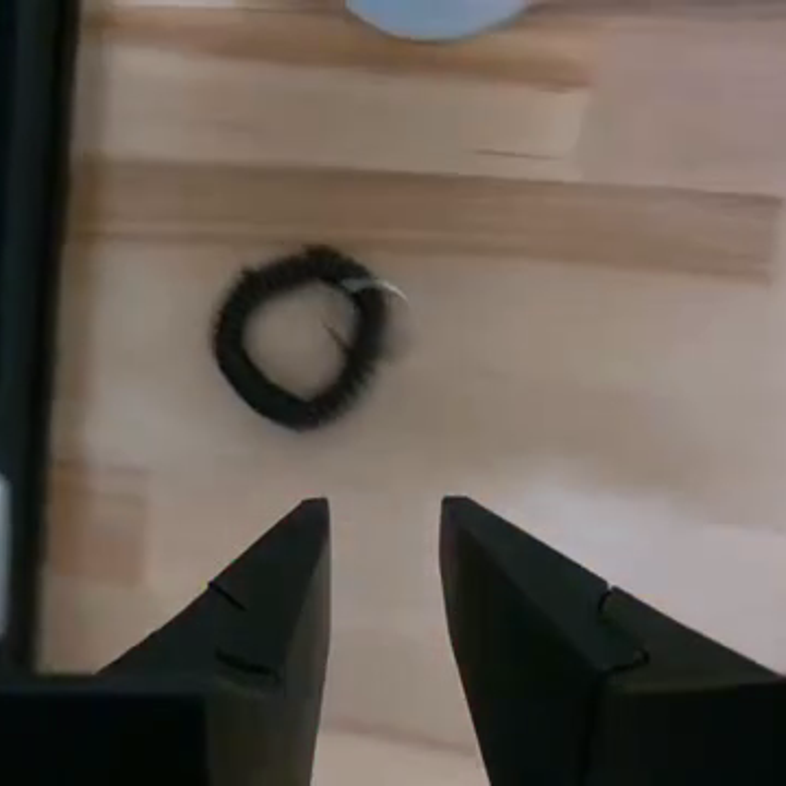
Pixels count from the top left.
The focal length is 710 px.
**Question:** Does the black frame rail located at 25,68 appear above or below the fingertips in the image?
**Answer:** above

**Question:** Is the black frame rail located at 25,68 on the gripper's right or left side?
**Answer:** left

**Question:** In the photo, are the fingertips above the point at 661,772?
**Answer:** yes

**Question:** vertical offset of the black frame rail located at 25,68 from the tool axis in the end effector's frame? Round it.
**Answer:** up: 8 centimetres

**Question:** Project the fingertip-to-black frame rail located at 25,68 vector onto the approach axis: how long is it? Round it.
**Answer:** 13 centimetres

